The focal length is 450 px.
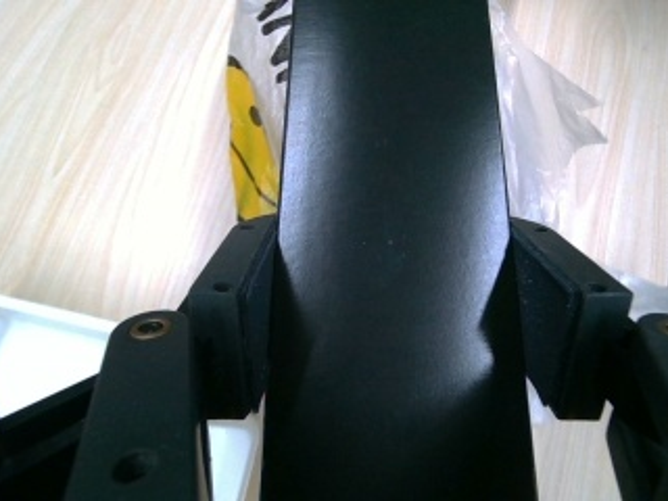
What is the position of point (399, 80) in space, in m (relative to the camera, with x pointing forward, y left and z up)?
(0.110, -0.016, 0.042)

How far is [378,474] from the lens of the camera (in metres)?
0.08

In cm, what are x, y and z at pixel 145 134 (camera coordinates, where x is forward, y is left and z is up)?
(33.8, 13.9, 8.5)

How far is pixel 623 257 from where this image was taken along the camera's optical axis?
0.960ft

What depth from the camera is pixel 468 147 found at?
4.00 inches

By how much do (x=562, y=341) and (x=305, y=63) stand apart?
0.283ft

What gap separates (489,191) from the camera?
0.323ft

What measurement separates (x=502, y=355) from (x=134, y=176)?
306mm

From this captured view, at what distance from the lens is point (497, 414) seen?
85 millimetres

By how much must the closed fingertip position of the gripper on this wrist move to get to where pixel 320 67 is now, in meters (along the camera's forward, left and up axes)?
(0.001, 0.019, 0.052)

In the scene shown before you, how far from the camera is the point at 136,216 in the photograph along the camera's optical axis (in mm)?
319

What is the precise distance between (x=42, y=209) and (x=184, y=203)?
0.10m

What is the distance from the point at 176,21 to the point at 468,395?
0.39m

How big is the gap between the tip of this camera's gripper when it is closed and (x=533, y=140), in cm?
26.3

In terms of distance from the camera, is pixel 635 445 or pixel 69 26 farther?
pixel 69 26

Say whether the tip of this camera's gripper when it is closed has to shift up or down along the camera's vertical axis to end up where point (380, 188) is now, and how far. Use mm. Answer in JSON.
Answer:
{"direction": "up", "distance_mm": 20}

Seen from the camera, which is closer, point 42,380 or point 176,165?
point 42,380

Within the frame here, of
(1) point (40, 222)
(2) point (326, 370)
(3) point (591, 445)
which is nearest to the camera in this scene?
(2) point (326, 370)

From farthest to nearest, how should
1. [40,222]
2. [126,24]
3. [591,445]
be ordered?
[126,24] > [40,222] > [591,445]

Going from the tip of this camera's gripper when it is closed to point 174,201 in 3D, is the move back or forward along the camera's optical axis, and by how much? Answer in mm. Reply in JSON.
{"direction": "forward", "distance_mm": 209}

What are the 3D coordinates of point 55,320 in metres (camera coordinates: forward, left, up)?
(0.241, 0.145, -0.036)

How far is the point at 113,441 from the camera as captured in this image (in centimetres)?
5.3

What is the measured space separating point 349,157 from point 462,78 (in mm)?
36

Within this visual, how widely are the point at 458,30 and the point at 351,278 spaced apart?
7.3 cm

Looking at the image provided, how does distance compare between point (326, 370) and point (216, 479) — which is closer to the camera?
point (326, 370)

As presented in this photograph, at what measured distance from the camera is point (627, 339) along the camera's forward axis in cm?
7.2

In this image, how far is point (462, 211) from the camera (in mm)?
97
